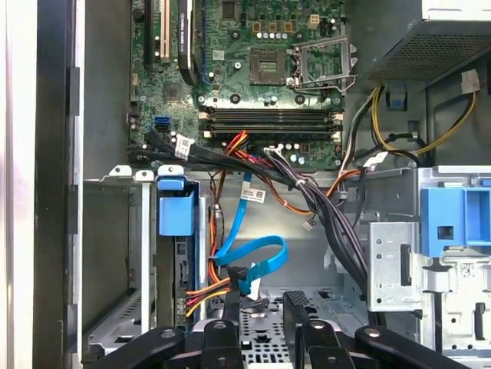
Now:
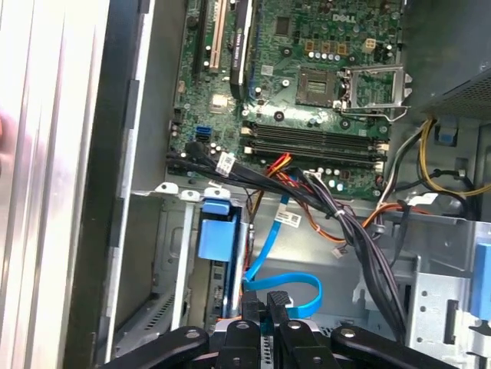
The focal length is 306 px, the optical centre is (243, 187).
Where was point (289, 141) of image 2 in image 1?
[247, 122]
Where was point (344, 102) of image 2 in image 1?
[296, 78]
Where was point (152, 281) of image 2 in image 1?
[128, 277]
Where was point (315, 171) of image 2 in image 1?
[275, 147]
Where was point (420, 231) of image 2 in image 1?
[376, 189]
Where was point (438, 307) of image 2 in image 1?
[393, 252]
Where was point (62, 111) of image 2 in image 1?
[16, 117]
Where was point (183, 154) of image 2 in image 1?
[144, 146]
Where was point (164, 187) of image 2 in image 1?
[118, 170]
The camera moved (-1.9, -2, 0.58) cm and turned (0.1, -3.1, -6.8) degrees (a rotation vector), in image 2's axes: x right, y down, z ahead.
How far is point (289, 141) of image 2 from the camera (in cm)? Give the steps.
Match in image 1: (247, 122)
Lens distortion: small
Corrected for the turn = (247, 122) rotated by (-0.1, 3.1, 6.8) degrees = (271, 124)
Shift in x = 271 - 289 = -18 px
Pixels from centre = 271 - 243 = 28 px
Depth = (focal length * move right - pixels from centre * move ahead) / shift = (306 * (-1.9) - 28 * 0.58) / (-18) = (-581.4 - 16.24) / (-18) = -597.64 / (-18) = 33.2 cm
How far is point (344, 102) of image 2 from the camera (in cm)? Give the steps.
Match in image 1: (296, 78)
Lens distortion: small
Corrected for the turn = (296, 78) rotated by (-0.1, 3.1, 6.8) degrees = (326, 85)
Shift in x = 326 - 344 = -18 px
Pixels from centre = 326 - 243 = 83 px
Depth = (focal length * move right - pixels from centre * move ahead) / shift = (306 * (-1.9) - 83 * 0.58) / (-18) = (-581.4 - 48.14) / (-18) = -629.54 / (-18) = 35.0 cm
